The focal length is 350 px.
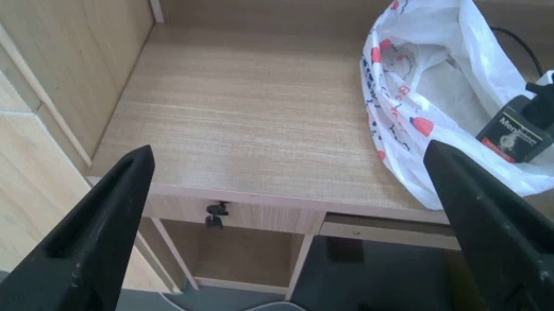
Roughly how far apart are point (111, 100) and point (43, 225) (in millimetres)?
280

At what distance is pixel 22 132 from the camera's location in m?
0.356

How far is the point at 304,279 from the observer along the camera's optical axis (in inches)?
41.44

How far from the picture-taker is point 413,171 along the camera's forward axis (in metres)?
0.420

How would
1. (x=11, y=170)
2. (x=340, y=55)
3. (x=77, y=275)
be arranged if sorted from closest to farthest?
(x=77, y=275)
(x=11, y=170)
(x=340, y=55)

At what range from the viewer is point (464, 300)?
100.4cm

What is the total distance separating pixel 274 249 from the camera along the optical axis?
38.63 inches

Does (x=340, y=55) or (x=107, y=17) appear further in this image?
(x=340, y=55)

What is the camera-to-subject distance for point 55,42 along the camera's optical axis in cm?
34.5

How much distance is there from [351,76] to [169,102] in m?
0.283

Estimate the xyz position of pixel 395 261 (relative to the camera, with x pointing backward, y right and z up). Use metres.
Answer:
(-1.109, 0.372, -0.337)

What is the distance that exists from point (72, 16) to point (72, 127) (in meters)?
0.123

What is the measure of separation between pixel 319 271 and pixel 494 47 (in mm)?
790

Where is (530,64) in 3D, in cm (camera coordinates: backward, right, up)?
(-61.1, 42.3, 15.3)

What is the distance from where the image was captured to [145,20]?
568mm

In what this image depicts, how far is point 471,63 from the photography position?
492mm

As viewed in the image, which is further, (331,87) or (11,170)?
(331,87)

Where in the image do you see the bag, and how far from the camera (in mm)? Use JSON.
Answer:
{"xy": [425, 89], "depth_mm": 547}
